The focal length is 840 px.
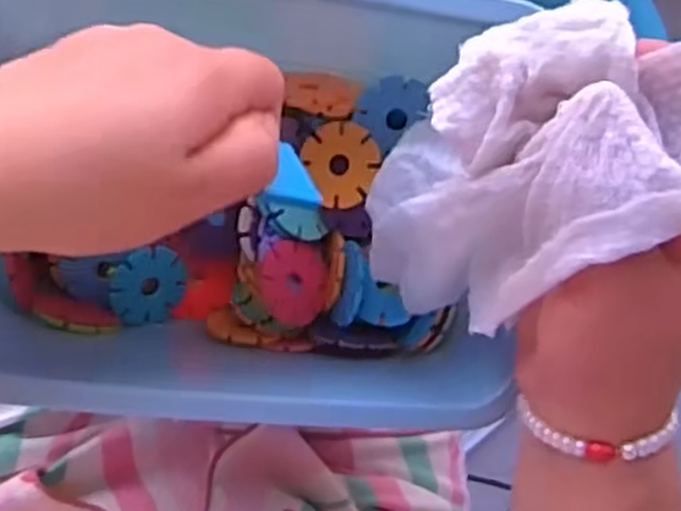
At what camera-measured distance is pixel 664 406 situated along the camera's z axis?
28.8 centimetres

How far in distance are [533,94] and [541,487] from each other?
5.75 inches

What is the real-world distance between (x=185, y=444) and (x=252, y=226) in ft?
0.409

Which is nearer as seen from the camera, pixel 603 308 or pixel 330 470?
pixel 603 308

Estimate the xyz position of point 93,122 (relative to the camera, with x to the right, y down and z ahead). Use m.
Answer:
(-0.071, -0.038, 0.241)

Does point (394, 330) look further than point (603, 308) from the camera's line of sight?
Yes

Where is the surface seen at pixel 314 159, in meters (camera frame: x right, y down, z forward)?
(-0.013, -0.047, 0.417)

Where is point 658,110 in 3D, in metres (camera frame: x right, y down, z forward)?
(0.101, -0.046, 0.271)

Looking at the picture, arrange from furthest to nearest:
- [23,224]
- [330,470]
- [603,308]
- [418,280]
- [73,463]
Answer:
1. [330,470]
2. [73,463]
3. [418,280]
4. [603,308]
5. [23,224]

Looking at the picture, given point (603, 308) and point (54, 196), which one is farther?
point (603, 308)

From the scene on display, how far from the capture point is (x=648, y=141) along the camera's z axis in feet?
0.820

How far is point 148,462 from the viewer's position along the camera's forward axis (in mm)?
427

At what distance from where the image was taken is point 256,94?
0.956 feet

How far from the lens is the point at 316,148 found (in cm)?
41.7

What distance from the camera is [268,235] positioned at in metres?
0.408

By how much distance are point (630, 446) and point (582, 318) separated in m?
0.054

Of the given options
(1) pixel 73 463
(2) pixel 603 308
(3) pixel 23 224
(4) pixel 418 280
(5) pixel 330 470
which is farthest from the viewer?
(5) pixel 330 470

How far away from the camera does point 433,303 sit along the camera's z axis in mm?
372

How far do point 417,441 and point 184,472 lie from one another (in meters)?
0.130

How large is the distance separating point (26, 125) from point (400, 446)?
11.53 inches

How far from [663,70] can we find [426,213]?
95 mm

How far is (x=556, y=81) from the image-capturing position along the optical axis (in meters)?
0.269

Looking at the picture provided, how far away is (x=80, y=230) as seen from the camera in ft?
0.806
